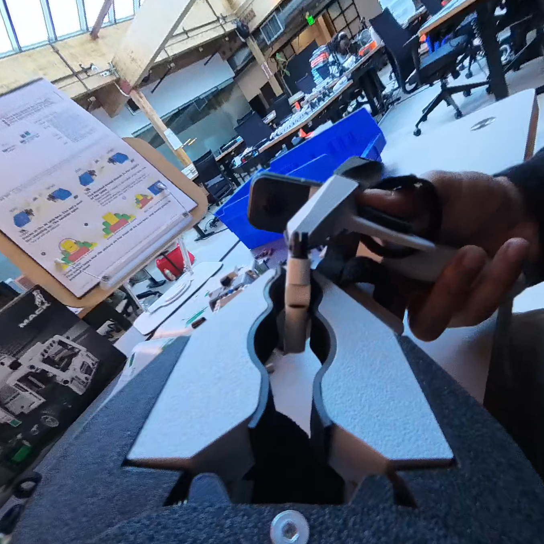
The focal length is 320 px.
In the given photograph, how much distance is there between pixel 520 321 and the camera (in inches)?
14.65

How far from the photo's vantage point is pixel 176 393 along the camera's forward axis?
0.08m

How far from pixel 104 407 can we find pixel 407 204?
0.512 feet

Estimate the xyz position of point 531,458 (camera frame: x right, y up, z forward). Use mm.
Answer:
(238, -170, 262)

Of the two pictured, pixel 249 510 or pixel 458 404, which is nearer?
pixel 249 510

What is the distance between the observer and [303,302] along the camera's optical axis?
111 mm

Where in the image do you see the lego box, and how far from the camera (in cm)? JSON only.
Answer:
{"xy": [1, 389], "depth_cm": 48.2}

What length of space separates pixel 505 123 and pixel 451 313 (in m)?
0.43

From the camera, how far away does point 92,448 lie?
0.07m

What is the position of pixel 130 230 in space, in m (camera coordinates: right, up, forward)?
(-0.263, 0.075, 0.650)

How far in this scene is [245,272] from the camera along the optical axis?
410 millimetres

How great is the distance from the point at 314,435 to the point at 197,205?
0.67 meters

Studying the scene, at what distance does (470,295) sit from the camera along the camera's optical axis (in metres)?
0.18

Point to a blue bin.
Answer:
(310, 172)

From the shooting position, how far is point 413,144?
0.63 m

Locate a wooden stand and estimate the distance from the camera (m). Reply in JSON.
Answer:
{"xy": [180, 177], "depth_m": 0.721}

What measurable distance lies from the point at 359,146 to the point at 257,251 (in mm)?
289

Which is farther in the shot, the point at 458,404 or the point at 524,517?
the point at 458,404

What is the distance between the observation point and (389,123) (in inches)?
169.15
